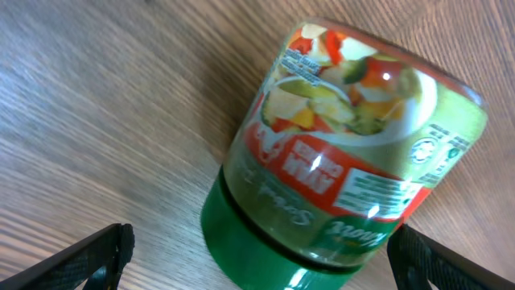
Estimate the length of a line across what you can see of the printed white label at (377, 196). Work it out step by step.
Actual size ≈ 1.2 cm
Endpoints: (373, 217), (382, 177)
Size in pixels = √((382 - 373)² + (217 - 177)²) = 41 px
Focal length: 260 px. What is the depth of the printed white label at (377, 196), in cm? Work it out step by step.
Distance from the camera = focal length · actual size / size in pixels = 260 · 1.2 / 41 = 7.6 cm
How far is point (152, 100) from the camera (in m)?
0.110
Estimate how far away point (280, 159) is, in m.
0.074
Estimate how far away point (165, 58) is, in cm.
10.3
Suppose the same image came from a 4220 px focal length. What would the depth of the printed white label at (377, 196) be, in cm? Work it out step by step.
Distance from the camera = focal length · actual size / size in pixels = 4220 · 1.2 / 41 = 123.5 cm
